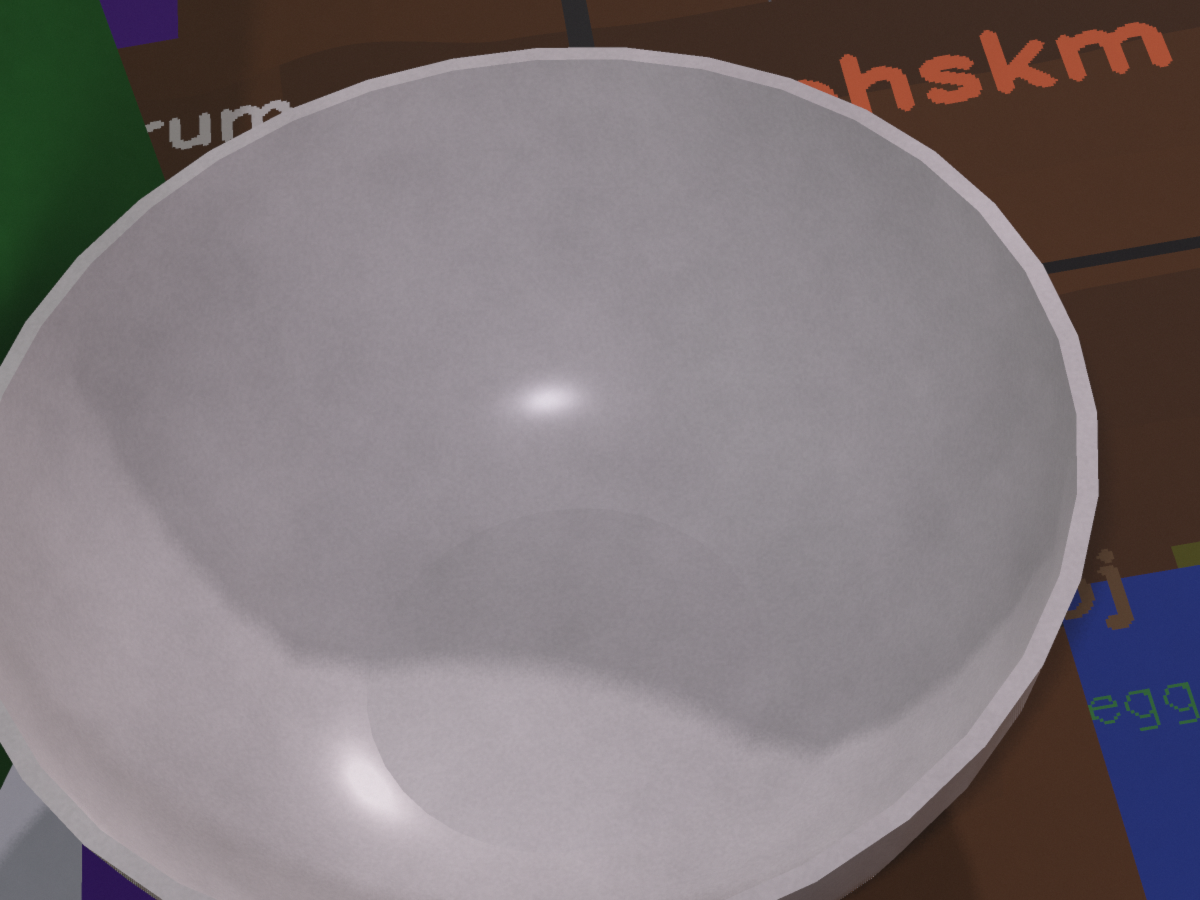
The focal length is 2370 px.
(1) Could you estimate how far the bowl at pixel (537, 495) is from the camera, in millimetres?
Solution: 429
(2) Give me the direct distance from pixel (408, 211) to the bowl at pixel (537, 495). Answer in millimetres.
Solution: 56
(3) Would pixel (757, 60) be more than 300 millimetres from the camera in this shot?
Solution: Yes
